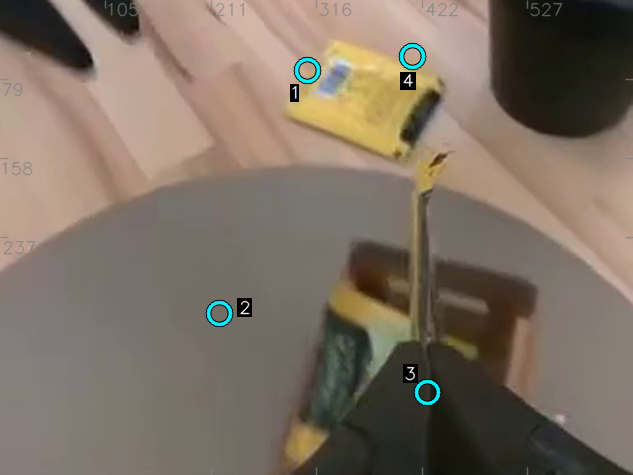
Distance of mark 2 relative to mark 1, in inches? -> Roughly 6in in a straight line.
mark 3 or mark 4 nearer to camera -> Mark 3 is nearer.
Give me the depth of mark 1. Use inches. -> Somewhere near 15in.
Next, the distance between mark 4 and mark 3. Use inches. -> Looks like 13in.
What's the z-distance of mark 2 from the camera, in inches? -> 12in, roughly.
